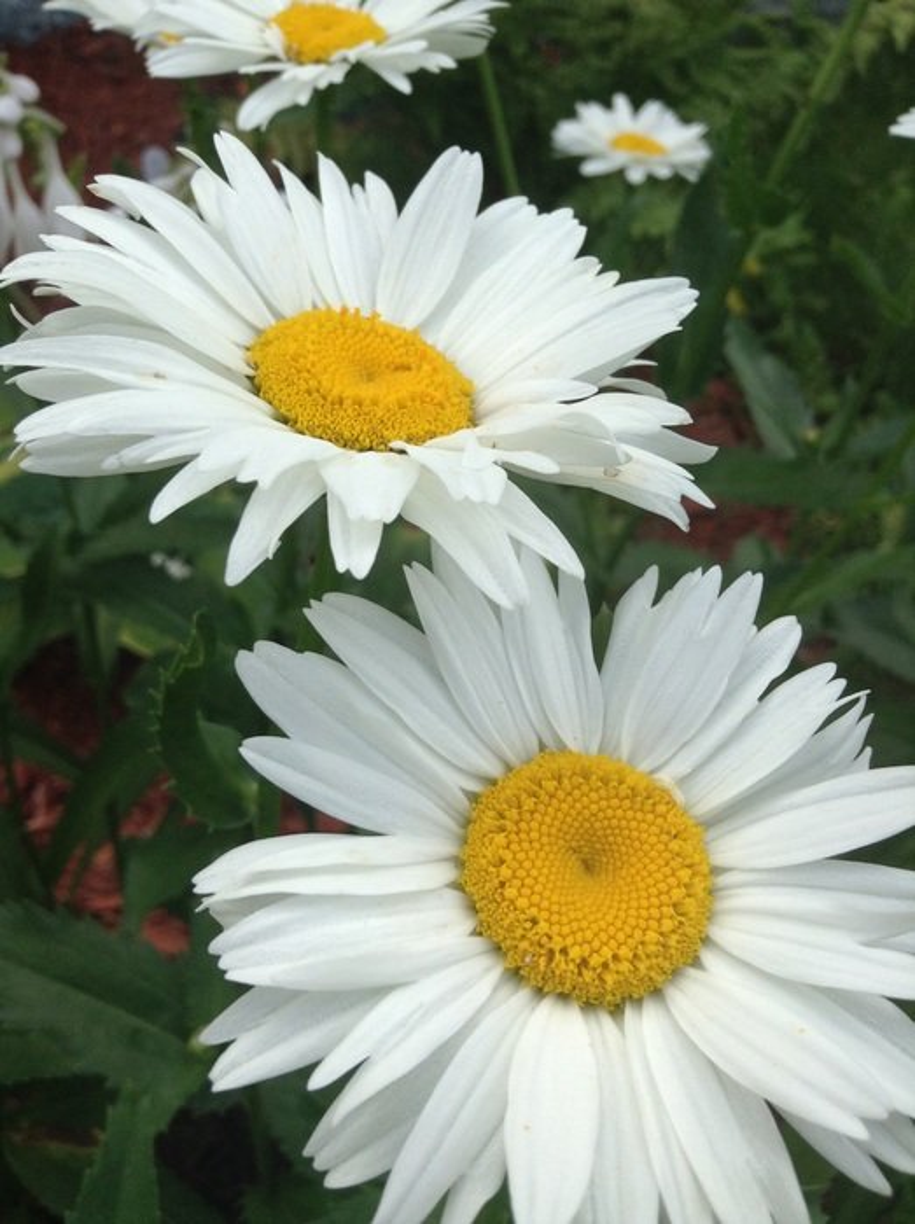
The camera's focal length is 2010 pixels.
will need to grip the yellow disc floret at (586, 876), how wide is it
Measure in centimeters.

2.7

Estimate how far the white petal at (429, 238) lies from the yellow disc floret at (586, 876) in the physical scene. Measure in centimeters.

8.4

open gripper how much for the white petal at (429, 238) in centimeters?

0.9

